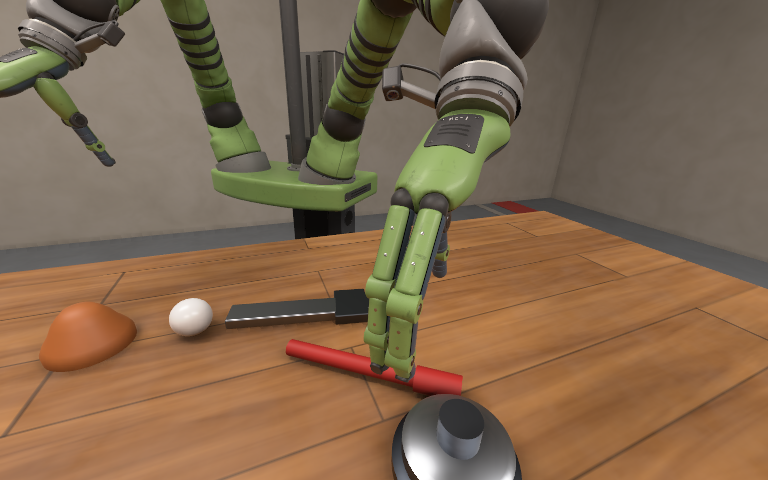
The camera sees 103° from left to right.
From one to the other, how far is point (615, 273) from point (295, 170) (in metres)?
0.950

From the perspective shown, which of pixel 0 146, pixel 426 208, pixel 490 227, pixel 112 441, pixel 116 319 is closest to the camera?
pixel 426 208

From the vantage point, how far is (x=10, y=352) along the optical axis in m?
0.375

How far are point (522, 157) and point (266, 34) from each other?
3.394 meters

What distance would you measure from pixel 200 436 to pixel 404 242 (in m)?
0.279

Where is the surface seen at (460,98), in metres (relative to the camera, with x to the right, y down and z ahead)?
(0.054, -0.100, 0.218)

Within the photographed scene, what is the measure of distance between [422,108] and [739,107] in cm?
291.0

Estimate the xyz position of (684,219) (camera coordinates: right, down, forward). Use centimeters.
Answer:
(321.1, -21.9, 327.5)

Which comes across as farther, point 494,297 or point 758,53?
point 758,53

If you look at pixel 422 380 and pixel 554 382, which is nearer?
pixel 422 380

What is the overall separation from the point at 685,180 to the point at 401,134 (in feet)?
9.972

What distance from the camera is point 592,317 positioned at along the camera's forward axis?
1.576 ft

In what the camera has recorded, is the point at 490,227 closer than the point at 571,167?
Yes

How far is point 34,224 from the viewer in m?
2.526

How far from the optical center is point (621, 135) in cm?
373.5

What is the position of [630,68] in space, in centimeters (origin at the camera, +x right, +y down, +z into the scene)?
(286.7, -199.5, 356.5)

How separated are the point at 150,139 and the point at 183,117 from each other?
0.330 m

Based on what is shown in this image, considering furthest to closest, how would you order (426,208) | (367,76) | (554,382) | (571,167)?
(571,167) → (367,76) → (554,382) → (426,208)

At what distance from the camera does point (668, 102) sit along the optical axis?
3.282 meters

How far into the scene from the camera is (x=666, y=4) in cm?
320.1

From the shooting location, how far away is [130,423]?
29.7 cm

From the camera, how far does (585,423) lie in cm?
31.3

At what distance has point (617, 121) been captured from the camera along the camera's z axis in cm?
375.7
